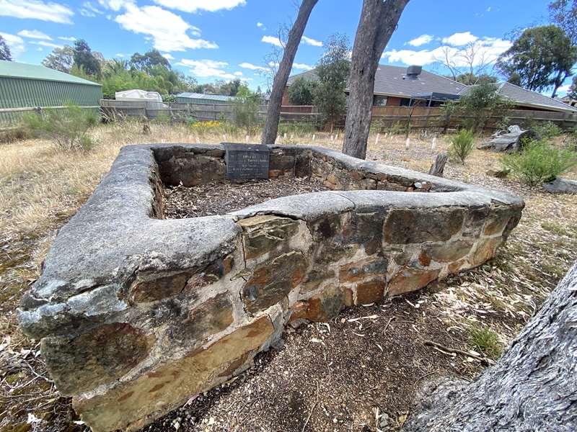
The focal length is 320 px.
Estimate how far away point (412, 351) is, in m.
1.36
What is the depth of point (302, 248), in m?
1.34
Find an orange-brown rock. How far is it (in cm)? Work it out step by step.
Position in the image: (411, 280)
Edge pixels: (389, 287), (439, 270)
Span in the image = √((439 − 389)² + (287 − 270)²) = 53 px
Real span ≈ 26.5 cm
Distance from the camera = focal length × real span / span in the image = 320 × 26.5 / 53 = 160.0 cm
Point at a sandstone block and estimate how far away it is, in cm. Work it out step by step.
Position in the image: (94, 356)
Edge pixels: (47, 369), (154, 338)
Span in the image = √((154 − 47)² + (369 − 338)²) = 111 px
Real span ≈ 36.3 cm
Distance from the camera = focal length × real span / span in the image = 320 × 36.3 / 111 = 104.6 cm
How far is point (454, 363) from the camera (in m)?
1.33
